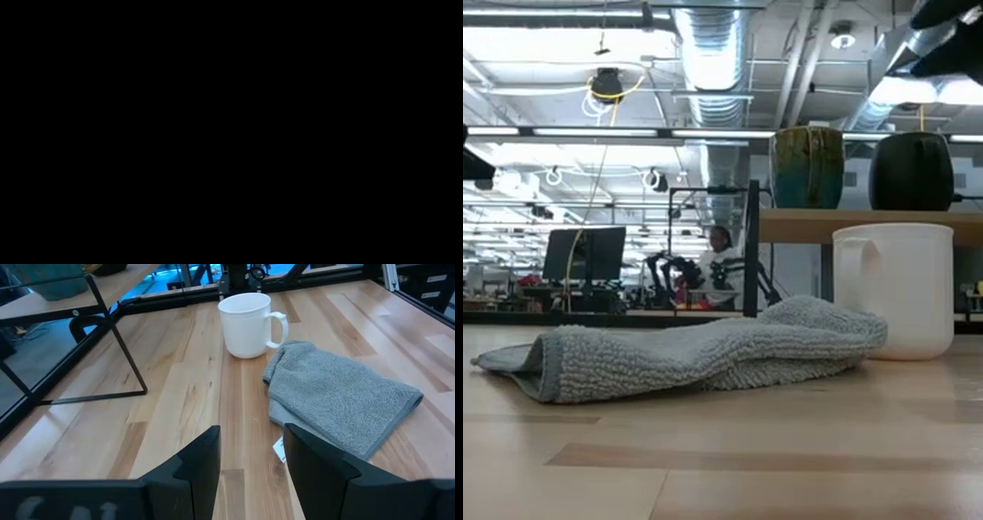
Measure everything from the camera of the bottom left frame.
Am I closer to the white mug located at 247,322 or to the cloth located at 334,399?
The cloth.

